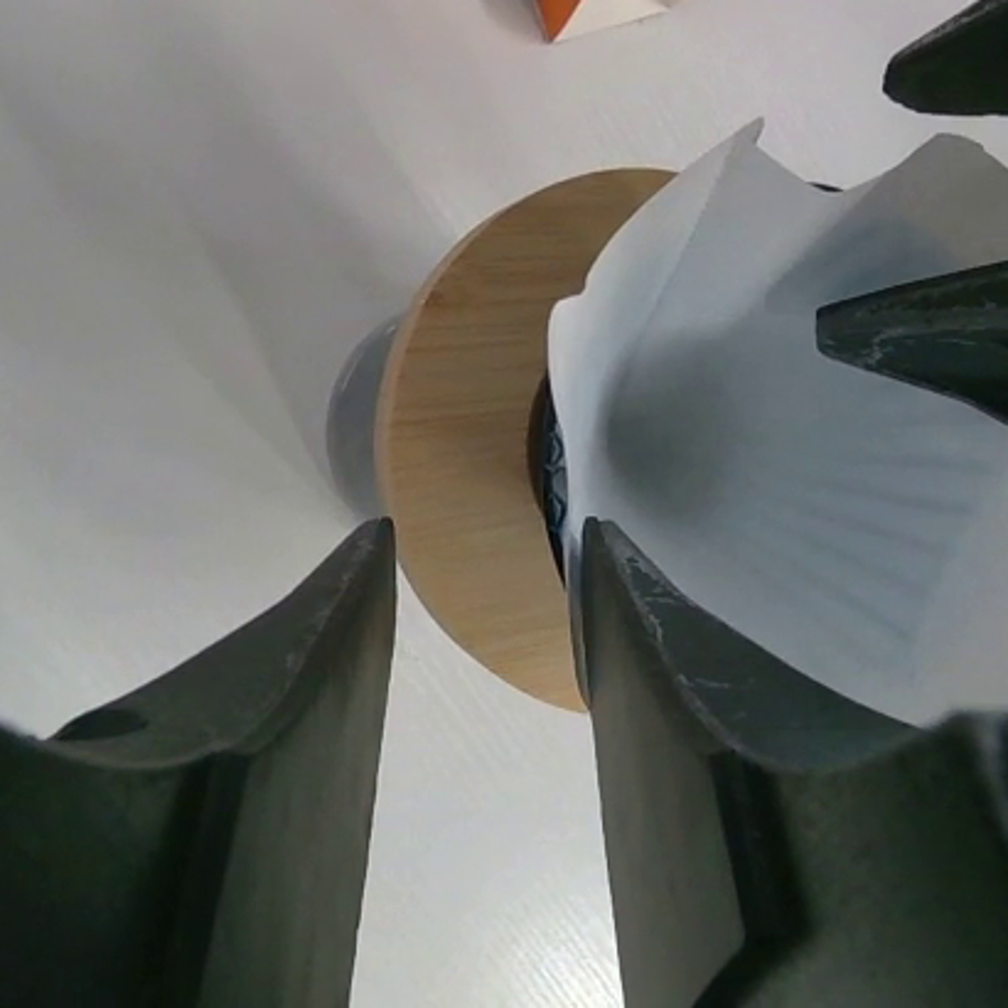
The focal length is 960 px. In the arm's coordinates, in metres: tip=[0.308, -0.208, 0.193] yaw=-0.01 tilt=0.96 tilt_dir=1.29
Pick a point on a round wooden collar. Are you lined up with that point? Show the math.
Round wooden collar: pixel (470, 355)
Where the gripper would land, going straight down: (404, 518)
Offset right in the picture ≈ 0.013 m
Offset up in the picture ≈ 0.032 m
Picture right, in the arm's axes = (cos(yaw), sin(yaw)) = (cos(-0.01), sin(-0.01)) = (1.000, -0.010)
Picture up, in the arm's axes = (-sin(yaw), cos(yaw)) = (0.010, 1.000)
Move = offset right × picture right + offset up × picture up = 0.013 × (1.000, -0.010) + 0.032 × (0.010, 1.000) = (0.013, 0.032) m
New position = tip + move = (0.308, -0.208) + (0.013, 0.032) = (0.321, -0.176) m
Length of the move = √(0.013² + 0.032²) = 0.035 m
Lined up (within 0.02 m)? 0.035 ≥ 0.02, so no
